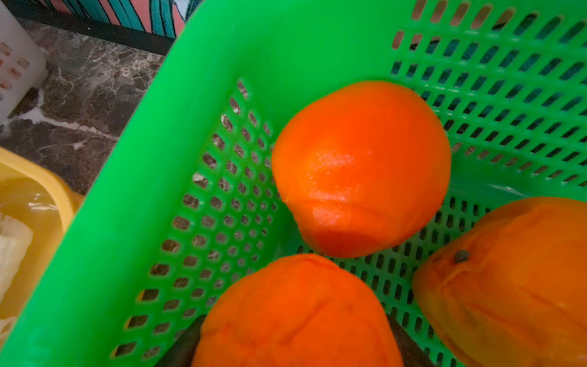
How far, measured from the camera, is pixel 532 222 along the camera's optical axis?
84 millimetres

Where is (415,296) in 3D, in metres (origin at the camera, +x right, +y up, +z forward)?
(0.063, -0.054, 0.118)

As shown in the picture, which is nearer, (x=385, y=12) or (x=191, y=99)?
(x=191, y=99)

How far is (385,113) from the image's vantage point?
0.287ft

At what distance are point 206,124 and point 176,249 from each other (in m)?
0.041

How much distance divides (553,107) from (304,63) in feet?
0.361

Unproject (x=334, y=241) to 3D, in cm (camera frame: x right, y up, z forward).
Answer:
(1.7, -2.2, 9.3)

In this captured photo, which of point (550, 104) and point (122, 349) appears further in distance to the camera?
point (550, 104)

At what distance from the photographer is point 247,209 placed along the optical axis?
0.108 m

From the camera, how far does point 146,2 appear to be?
21.9cm

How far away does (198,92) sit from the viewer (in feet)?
0.246

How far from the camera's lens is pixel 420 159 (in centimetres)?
8.5

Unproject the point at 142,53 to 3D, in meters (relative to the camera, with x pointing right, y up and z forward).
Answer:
(-0.137, 0.109, 0.213)

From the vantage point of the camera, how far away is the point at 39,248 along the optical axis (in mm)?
159

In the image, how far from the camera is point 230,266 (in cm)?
10.6

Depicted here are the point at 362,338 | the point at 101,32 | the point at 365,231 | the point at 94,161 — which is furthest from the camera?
the point at 101,32

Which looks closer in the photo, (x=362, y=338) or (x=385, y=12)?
(x=362, y=338)

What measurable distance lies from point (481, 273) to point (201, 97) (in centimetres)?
11.3

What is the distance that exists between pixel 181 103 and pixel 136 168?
0.022 metres

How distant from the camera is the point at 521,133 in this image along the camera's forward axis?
11.6cm

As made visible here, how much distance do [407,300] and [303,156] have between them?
10.2 centimetres

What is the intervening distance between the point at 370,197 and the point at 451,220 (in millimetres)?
90

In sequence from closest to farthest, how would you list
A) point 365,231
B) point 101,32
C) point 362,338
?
point 362,338 → point 365,231 → point 101,32
